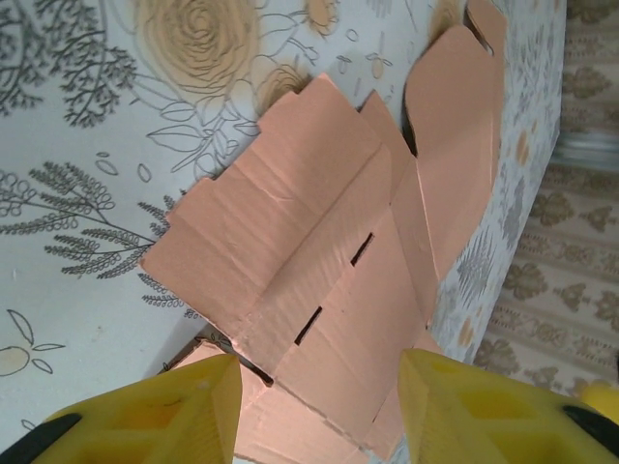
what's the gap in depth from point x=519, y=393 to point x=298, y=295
Approx. 0.082 m.

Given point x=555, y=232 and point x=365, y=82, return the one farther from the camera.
Point x=555, y=232.

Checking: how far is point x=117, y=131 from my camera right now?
Approx. 0.099 m.

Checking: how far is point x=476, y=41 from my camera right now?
Approx. 0.254 m.

